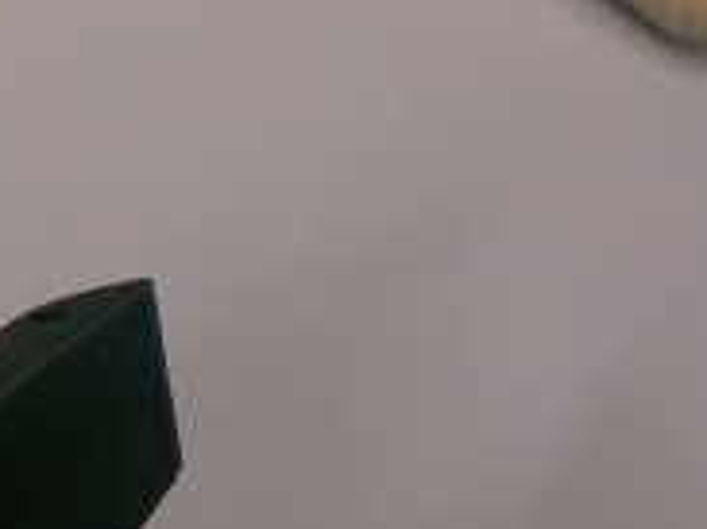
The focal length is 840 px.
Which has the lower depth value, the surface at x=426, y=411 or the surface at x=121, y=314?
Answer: The surface at x=121, y=314.
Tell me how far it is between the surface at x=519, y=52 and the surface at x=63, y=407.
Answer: 216 mm.
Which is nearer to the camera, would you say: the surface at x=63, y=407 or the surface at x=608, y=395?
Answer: The surface at x=63, y=407.
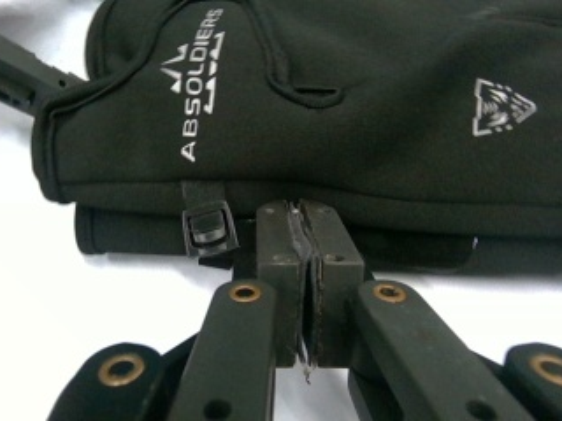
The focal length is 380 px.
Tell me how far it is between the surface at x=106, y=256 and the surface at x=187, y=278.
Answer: 31 mm.
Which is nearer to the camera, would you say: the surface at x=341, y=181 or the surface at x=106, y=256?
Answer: The surface at x=341, y=181.
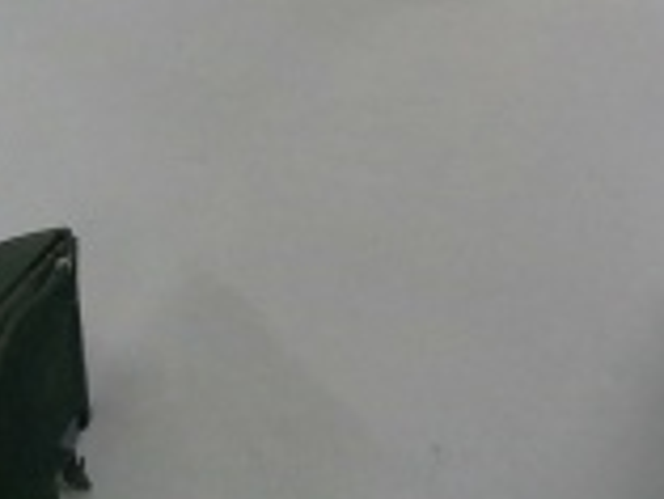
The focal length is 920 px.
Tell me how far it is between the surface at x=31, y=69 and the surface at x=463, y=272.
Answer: 66 mm.
